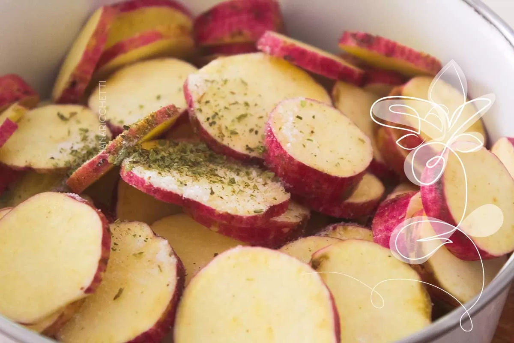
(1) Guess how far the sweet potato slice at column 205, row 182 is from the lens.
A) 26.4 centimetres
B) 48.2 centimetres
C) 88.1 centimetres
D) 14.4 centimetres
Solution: A
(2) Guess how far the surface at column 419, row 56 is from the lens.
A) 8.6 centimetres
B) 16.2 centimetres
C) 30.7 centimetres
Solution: C
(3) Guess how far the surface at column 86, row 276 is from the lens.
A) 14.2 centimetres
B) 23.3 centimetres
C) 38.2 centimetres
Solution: B
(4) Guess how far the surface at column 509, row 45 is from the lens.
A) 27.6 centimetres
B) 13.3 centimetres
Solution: A
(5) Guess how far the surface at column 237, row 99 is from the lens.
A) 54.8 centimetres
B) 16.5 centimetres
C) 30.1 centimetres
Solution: C
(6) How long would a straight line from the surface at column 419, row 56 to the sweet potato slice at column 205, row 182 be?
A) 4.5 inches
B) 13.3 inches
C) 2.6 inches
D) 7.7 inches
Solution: A
